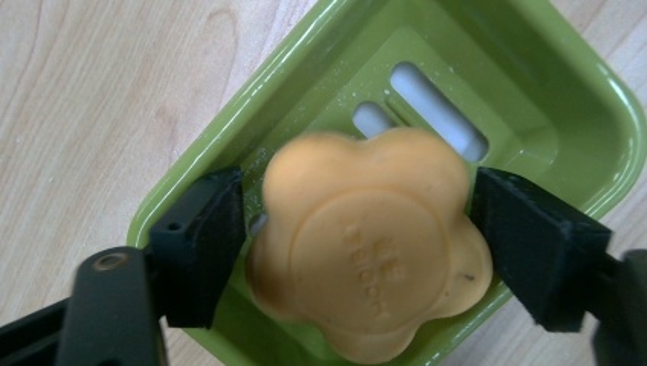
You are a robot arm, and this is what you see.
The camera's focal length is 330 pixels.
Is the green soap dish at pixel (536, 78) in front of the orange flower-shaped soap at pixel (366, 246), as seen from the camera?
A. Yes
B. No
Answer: B.
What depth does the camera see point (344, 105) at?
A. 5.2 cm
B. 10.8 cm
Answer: B.
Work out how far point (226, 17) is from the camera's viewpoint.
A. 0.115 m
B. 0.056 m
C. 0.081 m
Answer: A.
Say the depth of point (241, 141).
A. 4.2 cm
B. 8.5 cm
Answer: B.
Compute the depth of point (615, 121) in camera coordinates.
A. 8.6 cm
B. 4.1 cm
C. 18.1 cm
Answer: A.
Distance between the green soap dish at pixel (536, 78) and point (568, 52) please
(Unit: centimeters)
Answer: 1.3 cm
